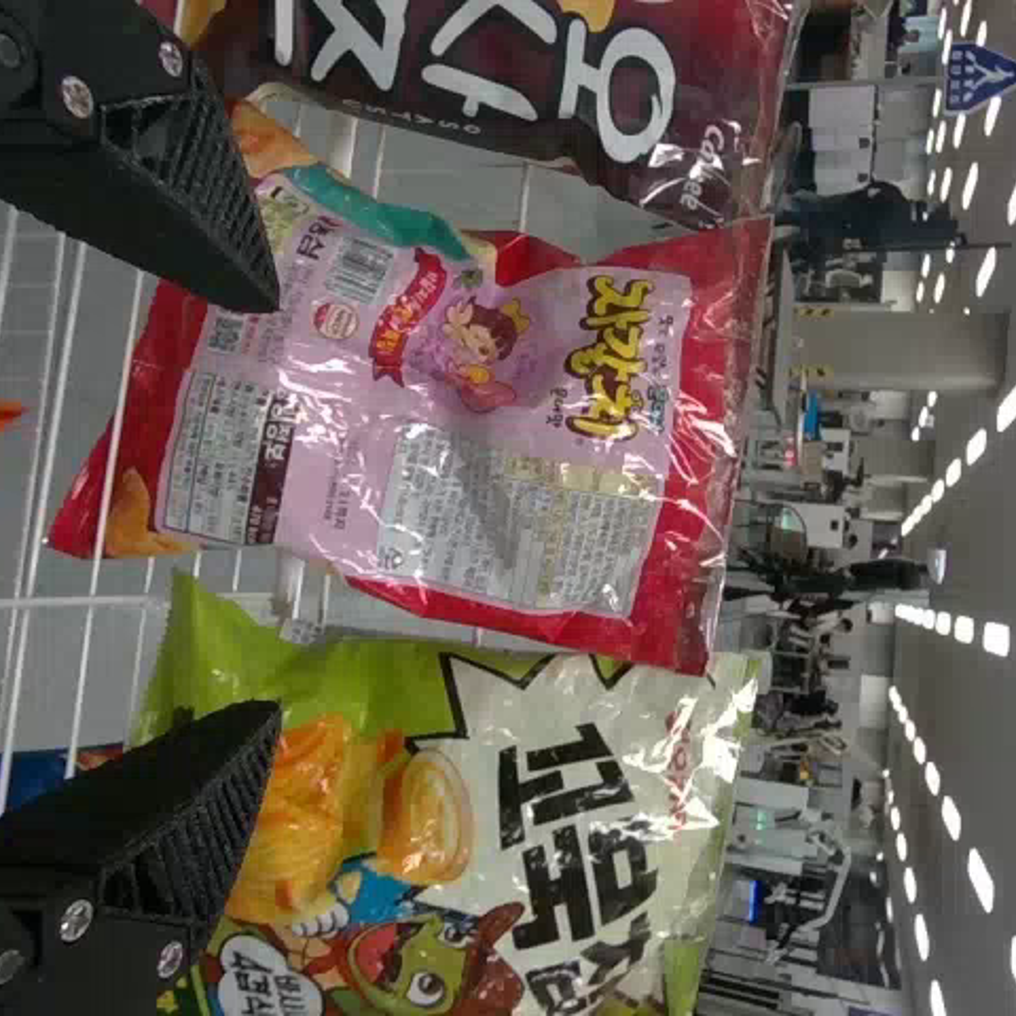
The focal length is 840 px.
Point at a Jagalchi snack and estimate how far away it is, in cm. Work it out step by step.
Pixel: (481, 422)
Edges: (146, 326), (740, 441)
Size in the image = √((740 - 146)² + (441 - 326)²) = 605 px
Real size ≈ 21.5 cm
Distance from the camera = focal length × real size / size in the image = 840 × 21.5 / 605 = 29.9 cm
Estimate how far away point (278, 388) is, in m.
0.276
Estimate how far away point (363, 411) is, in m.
0.288
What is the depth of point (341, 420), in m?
0.285
